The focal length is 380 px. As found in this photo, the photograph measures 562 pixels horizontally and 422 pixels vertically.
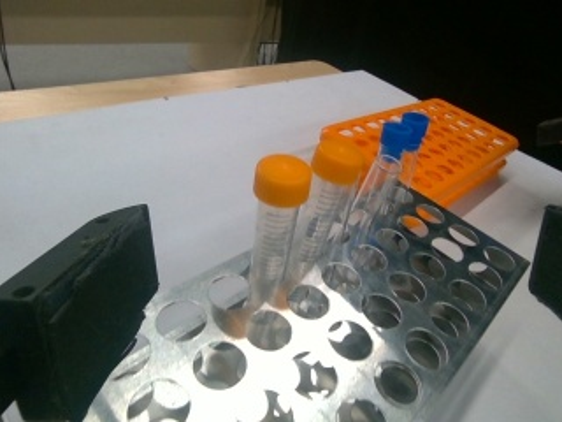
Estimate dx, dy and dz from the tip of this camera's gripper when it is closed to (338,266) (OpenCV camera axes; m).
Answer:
(0.011, 0.021, 0.072)

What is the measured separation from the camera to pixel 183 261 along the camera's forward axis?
26.3 cm

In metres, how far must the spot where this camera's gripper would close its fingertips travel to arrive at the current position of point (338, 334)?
0.060

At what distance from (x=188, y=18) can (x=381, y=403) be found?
1.752 m

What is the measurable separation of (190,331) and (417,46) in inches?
52.41

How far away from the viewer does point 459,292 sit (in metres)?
0.186

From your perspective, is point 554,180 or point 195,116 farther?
point 554,180

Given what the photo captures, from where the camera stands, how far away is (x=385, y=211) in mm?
227

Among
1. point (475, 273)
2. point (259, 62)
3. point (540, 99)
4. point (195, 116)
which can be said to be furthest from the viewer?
point (259, 62)

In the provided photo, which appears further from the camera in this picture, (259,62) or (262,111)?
(259,62)

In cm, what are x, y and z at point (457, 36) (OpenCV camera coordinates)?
(53.6, -53.1, 112.0)

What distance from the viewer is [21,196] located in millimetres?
282

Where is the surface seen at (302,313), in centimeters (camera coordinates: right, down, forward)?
(0.9, 4.3, 15.8)

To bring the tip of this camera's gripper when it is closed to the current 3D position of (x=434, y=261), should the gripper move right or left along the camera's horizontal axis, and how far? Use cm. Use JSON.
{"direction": "right", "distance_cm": 6.7}

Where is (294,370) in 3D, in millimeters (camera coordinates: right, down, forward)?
(5, 58, 138)

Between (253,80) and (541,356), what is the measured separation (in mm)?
509

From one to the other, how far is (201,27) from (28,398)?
1.817 m

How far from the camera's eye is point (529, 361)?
9.90 inches

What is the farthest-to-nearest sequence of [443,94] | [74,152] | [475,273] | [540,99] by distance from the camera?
1. [443,94]
2. [540,99]
3. [74,152]
4. [475,273]

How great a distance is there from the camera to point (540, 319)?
0.934 feet

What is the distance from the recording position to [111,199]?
0.297 m

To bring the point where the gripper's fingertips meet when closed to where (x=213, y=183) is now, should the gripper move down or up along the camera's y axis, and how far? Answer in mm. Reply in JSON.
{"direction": "up", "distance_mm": 30}

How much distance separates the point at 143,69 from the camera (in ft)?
6.946

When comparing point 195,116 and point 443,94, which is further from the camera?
point 443,94

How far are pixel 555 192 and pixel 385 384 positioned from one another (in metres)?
0.455

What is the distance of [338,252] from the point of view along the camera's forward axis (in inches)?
7.54

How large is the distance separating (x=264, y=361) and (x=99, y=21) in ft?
5.302
